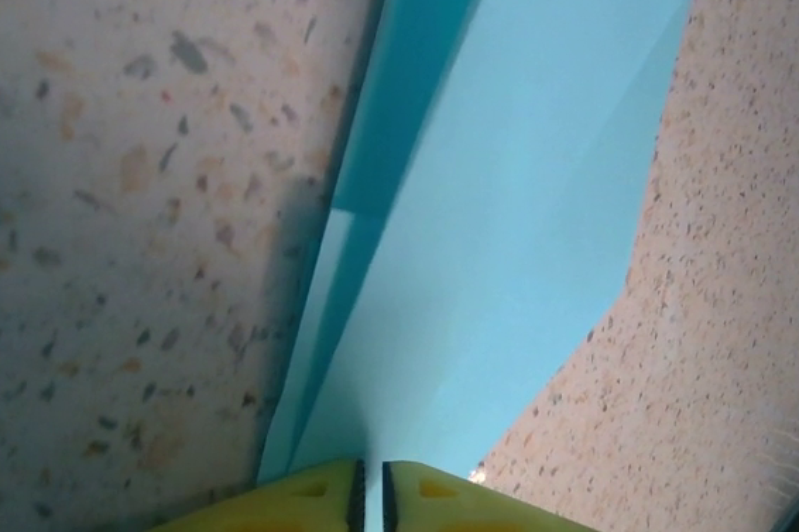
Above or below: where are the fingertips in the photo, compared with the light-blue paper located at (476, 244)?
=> below
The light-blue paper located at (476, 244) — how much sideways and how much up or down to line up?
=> 1.8 cm to the right / 3.5 cm up
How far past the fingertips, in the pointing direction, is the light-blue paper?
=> 2.4 cm
